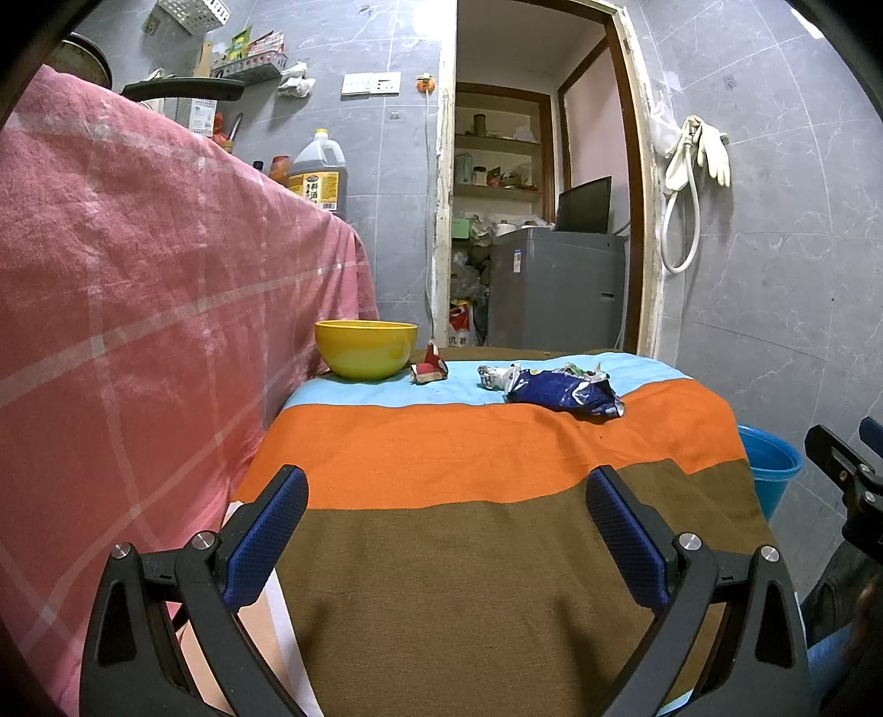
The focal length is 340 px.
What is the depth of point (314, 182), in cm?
60.1
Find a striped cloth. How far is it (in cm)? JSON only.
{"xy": [496, 551], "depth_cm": 16.0}
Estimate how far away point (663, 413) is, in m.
0.30
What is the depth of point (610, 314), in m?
1.34
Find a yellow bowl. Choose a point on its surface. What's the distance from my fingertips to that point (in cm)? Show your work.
Where the fingertips would meet: at (442, 460), depth ~ 13.1 cm
Yellow bowl: at (366, 350), depth ~ 38.9 cm
Ahead = object depth - fingertip depth = 38.9 - 13.1 = 25.8 cm
Right of the fingertips ~ -9.0 cm
Down from the fingertips ~ -6.0 cm
Straight-line distance = sqrt(ahead**2 + right**2 + down**2) = sqrt(25.8**2 + (-9.0)**2 + (-6.0)**2) = 28.0 cm
